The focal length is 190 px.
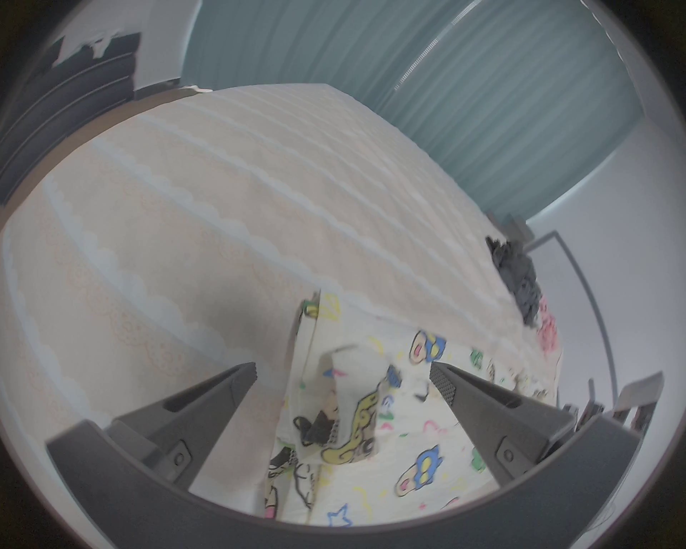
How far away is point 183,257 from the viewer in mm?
99

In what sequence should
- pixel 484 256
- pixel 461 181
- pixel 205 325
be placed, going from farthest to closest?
pixel 461 181
pixel 484 256
pixel 205 325

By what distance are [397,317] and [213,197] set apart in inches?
7.87

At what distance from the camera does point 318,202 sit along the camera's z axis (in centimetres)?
19.4

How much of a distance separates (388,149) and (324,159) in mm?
330

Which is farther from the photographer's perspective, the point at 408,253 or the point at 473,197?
the point at 473,197

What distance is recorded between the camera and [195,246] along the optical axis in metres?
0.11

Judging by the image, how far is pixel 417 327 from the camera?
0.595ft

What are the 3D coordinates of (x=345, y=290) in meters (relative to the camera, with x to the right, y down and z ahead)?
(0.002, 0.014, 0.156)

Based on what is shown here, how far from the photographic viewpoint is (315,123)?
31.1cm

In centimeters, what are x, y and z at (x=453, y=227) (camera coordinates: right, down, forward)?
(28.5, -12.0, 42.6)

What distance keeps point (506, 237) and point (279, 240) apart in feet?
6.72

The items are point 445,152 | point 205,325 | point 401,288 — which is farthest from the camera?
point 445,152

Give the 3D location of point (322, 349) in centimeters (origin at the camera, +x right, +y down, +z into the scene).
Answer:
(-1.2, 4.5, 10.6)

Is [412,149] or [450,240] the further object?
[412,149]

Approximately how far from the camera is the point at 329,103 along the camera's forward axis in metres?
0.47

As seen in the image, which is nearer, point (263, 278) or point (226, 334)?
point (226, 334)

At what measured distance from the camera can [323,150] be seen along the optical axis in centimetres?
26.5

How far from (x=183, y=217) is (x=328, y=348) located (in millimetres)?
141

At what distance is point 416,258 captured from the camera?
0.24 m

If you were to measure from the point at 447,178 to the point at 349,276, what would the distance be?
104.1 cm

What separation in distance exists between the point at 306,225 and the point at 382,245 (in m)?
0.09

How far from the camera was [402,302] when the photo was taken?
0.615 ft
